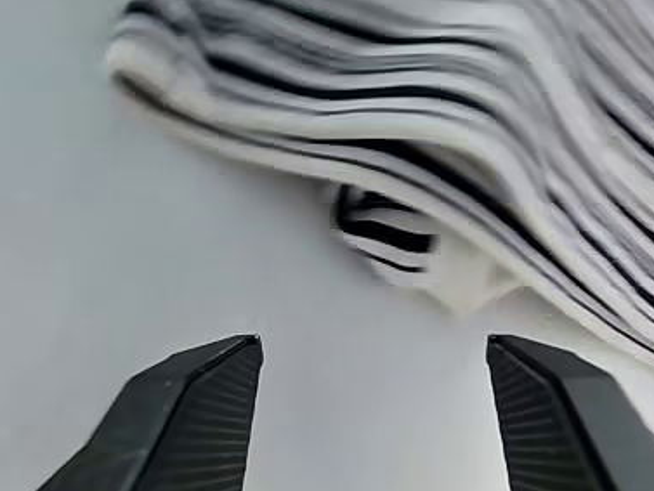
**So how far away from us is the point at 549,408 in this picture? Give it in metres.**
about 0.065 m

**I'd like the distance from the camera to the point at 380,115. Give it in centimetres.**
about 12.7 cm

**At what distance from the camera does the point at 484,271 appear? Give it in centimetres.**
about 14.5 cm

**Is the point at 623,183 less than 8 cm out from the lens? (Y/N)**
N

